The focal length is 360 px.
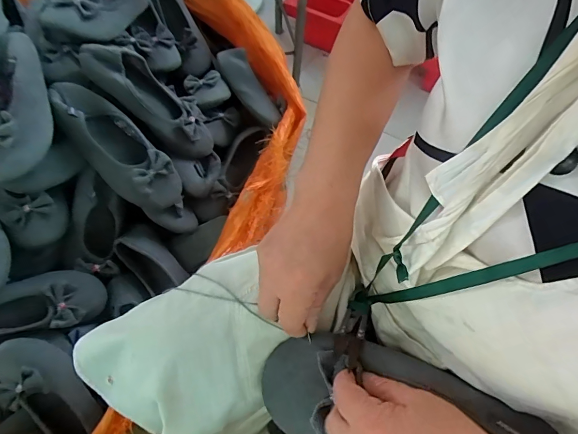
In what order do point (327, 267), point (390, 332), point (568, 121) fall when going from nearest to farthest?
point (568, 121) → point (327, 267) → point (390, 332)

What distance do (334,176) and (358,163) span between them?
0.027 m

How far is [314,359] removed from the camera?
0.329 meters

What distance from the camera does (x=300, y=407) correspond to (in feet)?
1.054

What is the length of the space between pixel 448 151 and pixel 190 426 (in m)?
0.308

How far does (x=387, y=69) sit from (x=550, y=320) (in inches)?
9.44

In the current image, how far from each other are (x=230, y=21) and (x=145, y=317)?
782mm

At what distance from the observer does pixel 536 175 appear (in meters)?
0.176

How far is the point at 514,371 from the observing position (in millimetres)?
224

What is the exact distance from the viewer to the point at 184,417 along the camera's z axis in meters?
0.320

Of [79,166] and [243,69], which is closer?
[79,166]

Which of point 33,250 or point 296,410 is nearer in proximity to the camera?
point 296,410

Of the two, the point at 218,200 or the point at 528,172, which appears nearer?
the point at 528,172

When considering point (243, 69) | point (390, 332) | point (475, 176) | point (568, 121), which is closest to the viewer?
point (568, 121)

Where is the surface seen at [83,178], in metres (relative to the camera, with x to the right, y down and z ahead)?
(-0.337, -0.063, 0.597)

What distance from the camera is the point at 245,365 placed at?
341 millimetres

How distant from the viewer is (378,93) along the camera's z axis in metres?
0.335

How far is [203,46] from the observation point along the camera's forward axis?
799 millimetres

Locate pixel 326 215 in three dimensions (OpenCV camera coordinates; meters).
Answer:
(0.031, -0.001, 0.307)

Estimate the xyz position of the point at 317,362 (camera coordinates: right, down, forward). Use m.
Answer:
(0.025, 0.130, 0.328)

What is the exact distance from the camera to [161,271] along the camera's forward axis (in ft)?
2.091

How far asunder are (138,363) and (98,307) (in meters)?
0.358

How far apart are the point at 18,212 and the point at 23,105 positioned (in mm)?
167
